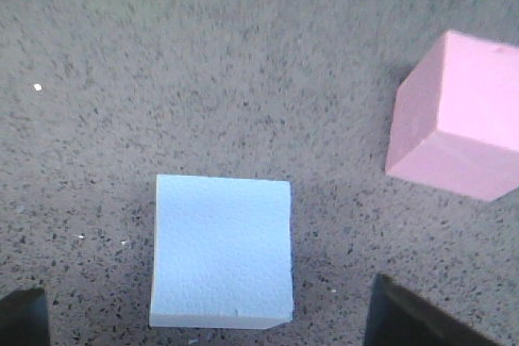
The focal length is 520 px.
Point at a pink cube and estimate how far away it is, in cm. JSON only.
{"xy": [469, 116], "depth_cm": 25.1}
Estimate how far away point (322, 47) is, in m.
0.33
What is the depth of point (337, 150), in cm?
30.6
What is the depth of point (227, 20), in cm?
33.0
